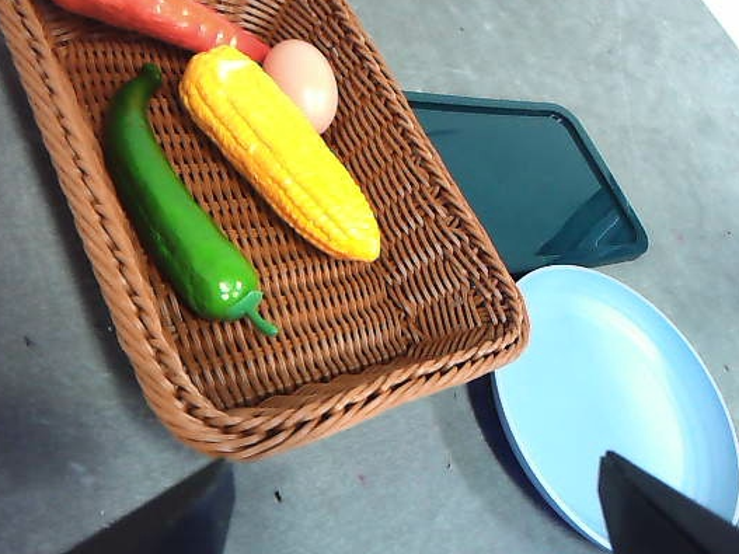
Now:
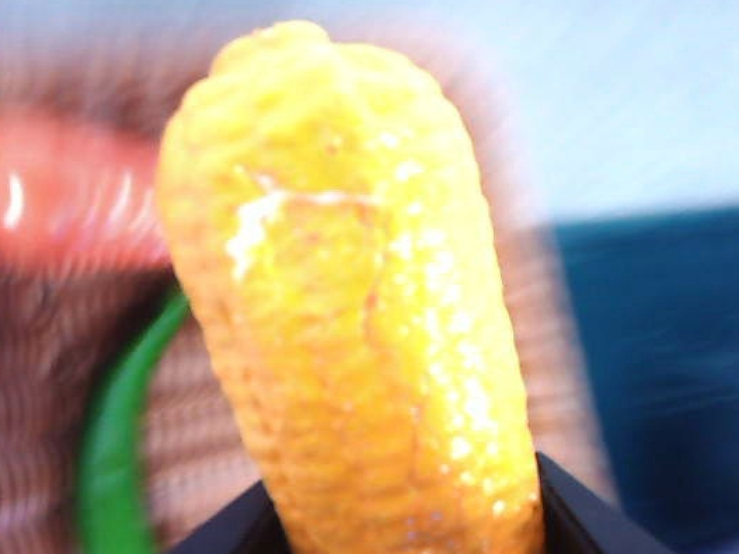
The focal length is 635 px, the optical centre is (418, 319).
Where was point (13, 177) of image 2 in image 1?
out of view
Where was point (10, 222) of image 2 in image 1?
out of view
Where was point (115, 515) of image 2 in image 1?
[147, 161]
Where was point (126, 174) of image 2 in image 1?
out of view
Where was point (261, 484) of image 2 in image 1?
on the gripper
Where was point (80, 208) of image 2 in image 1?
out of view
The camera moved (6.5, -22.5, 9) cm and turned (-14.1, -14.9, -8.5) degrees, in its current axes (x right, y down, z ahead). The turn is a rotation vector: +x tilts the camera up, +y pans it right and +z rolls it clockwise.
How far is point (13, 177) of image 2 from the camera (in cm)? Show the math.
Match in image 1: out of view, so can't triangulate
Depth by eye ≈ 17.4 cm
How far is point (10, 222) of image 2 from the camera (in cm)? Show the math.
Match in image 1: out of view, so can't triangulate
Depth by eye ≈ 17.9 cm
